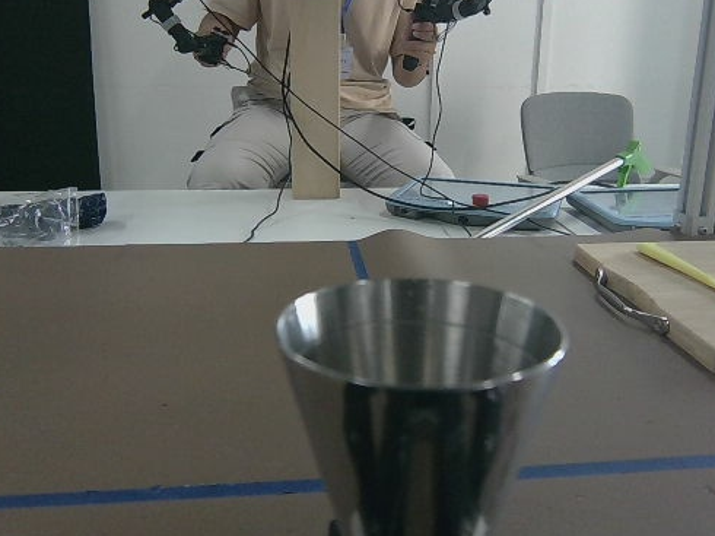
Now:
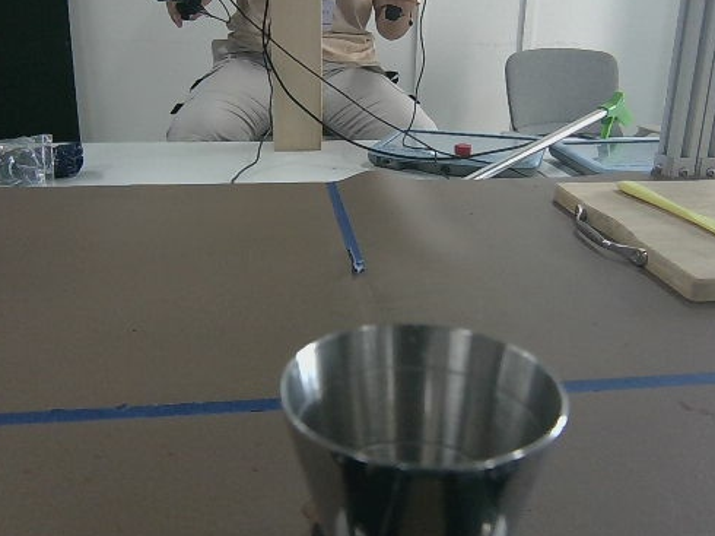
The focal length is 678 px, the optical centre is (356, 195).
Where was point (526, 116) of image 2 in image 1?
[541, 159]
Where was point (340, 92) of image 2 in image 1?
[357, 142]
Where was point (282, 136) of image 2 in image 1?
[300, 184]
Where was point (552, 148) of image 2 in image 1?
[569, 197]
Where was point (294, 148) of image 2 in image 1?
[312, 196]
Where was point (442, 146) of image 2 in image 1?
[459, 196]
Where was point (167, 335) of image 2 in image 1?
[196, 409]
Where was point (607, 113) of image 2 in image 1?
[624, 161]
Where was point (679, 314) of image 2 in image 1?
[703, 388]
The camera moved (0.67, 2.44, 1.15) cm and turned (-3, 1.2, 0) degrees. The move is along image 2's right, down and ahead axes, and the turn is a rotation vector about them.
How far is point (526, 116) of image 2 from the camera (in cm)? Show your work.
Same point in image 1: (541, 159)
Lens distortion: small
With the camera's turn undone = (541, 159) rotated by (3, -1.2, 0) degrees = (527, 124)
Shift in y = 124 - 116 = 8 px, too small to triangulate
Estimated depth ≈ 225.8 cm
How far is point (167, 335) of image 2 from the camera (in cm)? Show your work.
Same point in image 1: (196, 409)
Lens distortion: small
With the camera's turn undone = (196, 409) rotated by (3, -1.2, 0) degrees = (183, 372)
Shift in y = 372 - 335 = 37 px
Pixels from centre = 372 - 195 = 177 px
Depth = (focal length × move down - pixels from centre × move ahead) / shift = (678 × 2.44 - 177 × 1.15) / 37 = (1654.32 - 203.55) / 37 = 1450.77 / 37 = 39.2 cm
